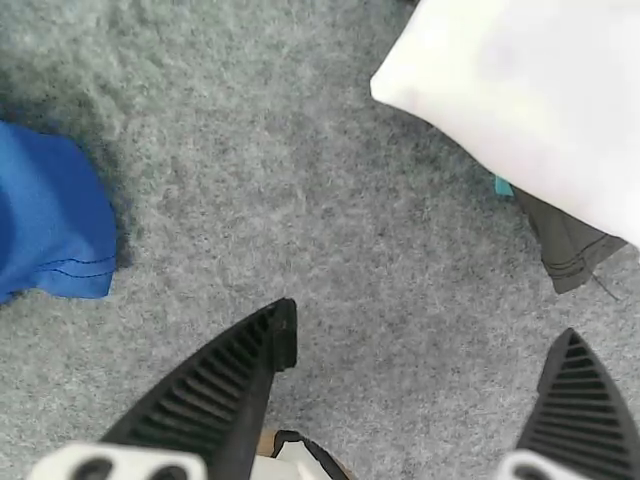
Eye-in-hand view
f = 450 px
<question>please estimate depth for the spot at <364, 316>
[cm]</question>
<answer>21.6 cm</answer>
<question>distance camera the spot at <133, 178>
[cm]</question>
<answer>19.3 cm</answer>
<question>Give me the depth of the spot at <226, 186>. [cm]</question>
<answer>19.5 cm</answer>
